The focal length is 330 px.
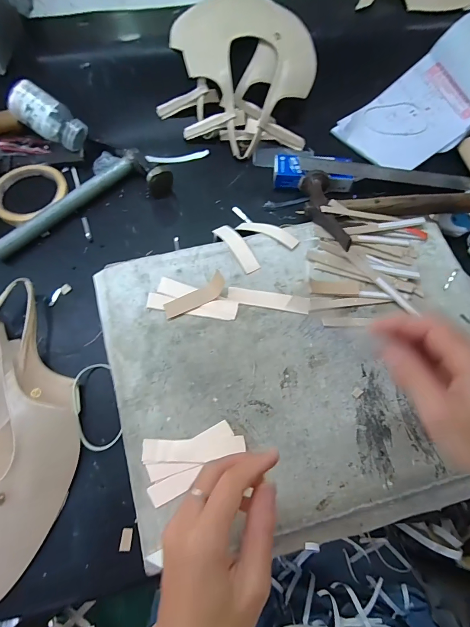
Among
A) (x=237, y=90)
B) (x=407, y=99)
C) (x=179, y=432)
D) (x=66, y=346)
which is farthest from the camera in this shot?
(x=407, y=99)

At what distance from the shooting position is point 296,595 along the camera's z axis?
346 millimetres

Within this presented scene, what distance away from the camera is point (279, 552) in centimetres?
26.5

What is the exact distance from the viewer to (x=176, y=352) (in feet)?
1.09

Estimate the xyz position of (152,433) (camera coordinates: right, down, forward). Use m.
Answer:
(-0.075, 0.110, 0.296)

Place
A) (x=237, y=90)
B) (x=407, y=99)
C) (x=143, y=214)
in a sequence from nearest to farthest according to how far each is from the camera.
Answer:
(x=143, y=214)
(x=237, y=90)
(x=407, y=99)

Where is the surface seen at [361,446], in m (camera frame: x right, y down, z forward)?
(0.115, 0.122, 0.301)

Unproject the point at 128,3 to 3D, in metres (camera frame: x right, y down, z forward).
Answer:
(-0.165, -0.477, 0.526)

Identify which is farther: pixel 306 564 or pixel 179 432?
pixel 306 564

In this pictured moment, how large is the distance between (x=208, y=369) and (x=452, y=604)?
99.4 centimetres

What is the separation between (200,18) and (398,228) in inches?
15.94

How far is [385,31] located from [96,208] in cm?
50.3

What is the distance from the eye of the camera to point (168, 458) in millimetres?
286

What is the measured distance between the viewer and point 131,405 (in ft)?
1.00

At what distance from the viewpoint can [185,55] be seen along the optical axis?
0.47m

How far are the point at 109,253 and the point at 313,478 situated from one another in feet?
1.11

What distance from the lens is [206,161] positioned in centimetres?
47.3

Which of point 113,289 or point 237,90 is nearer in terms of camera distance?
point 113,289

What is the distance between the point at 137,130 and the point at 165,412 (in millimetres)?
414

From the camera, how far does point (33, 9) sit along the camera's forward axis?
19.80 inches

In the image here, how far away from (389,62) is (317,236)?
0.34 meters

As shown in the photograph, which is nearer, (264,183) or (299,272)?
(299,272)

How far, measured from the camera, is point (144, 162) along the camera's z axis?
0.45 m
